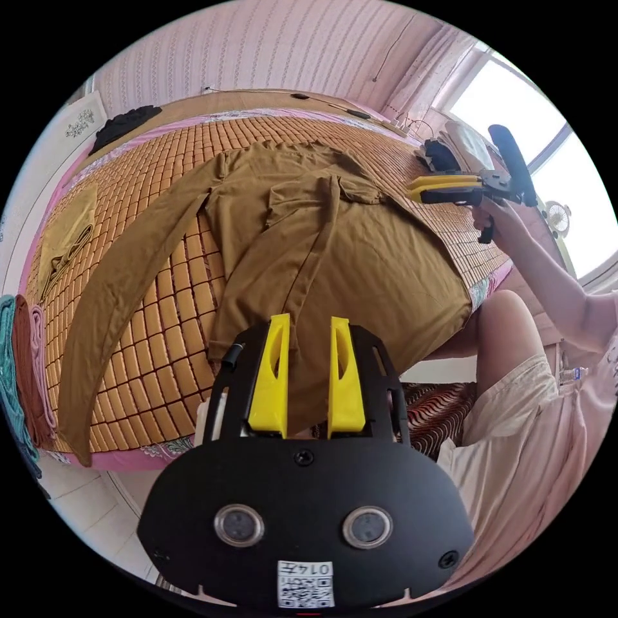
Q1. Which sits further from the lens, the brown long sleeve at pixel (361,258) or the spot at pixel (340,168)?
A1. The spot at pixel (340,168)

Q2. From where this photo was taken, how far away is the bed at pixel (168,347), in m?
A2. 0.158 m

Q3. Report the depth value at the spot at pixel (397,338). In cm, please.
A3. 23.1 cm

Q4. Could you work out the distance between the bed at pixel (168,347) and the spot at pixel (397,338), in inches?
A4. 11.1 in

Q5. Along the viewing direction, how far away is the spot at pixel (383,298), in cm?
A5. 24.2 cm

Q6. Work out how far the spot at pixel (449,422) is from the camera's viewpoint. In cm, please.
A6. 23.5 cm

